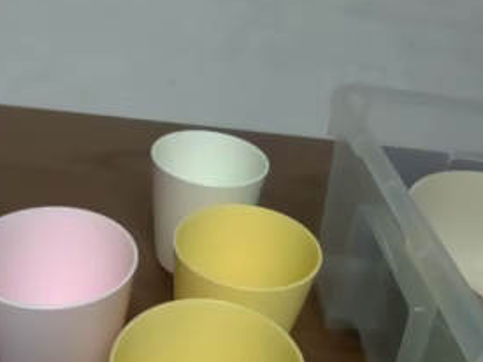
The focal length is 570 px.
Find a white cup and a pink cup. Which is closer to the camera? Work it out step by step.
White cup: at (209, 166), depth ≈ 39.0 cm
Pink cup: at (50, 260), depth ≈ 29.5 cm
Compare the depths: 29.5 < 39.0
Closer to the camera: pink cup
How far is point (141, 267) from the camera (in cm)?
39.4
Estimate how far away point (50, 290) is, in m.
0.302
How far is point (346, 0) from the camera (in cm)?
54.7
